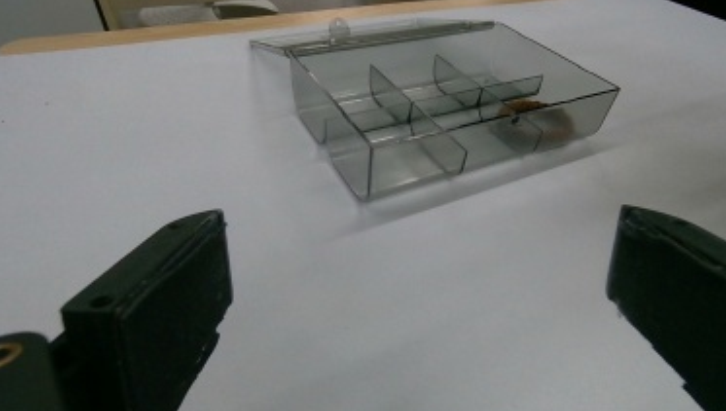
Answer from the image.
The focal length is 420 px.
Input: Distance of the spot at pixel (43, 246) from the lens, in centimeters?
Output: 20.7 cm
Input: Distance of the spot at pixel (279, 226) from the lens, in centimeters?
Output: 22.4 cm
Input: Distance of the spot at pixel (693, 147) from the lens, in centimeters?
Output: 30.1 cm
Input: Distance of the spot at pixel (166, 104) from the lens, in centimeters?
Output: 30.8 cm
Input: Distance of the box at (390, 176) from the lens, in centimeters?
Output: 22.4 cm
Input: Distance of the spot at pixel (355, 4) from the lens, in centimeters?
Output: 151.6 cm
